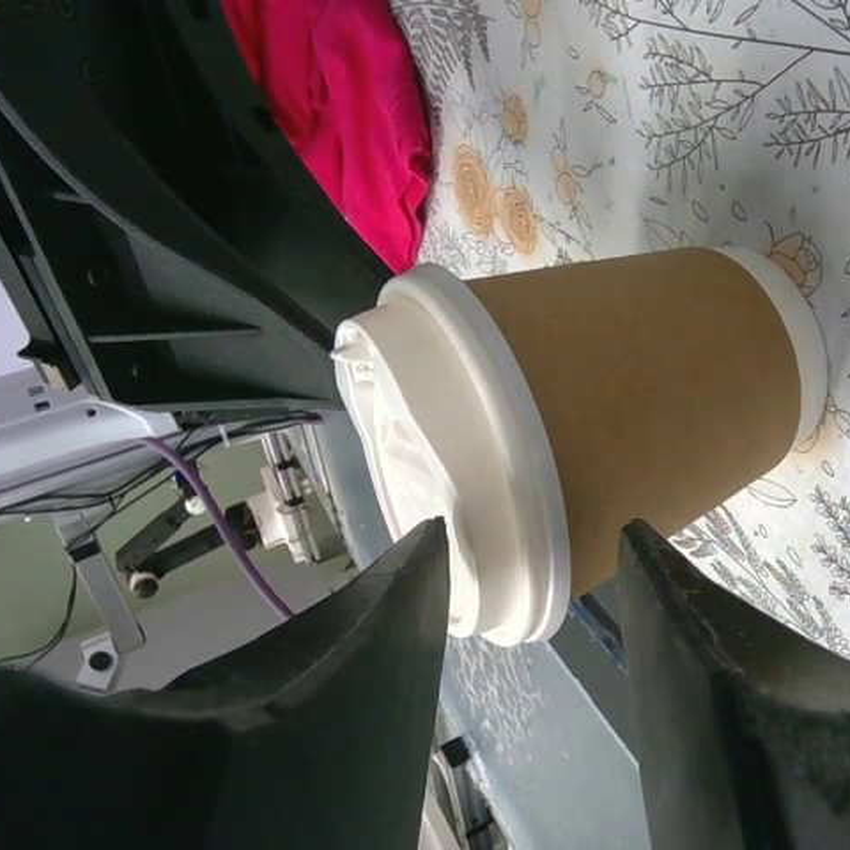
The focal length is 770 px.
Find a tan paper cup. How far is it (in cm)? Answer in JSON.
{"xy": [578, 397], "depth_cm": 15.3}
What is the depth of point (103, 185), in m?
0.182
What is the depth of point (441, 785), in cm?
91.2
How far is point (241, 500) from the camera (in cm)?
158.3
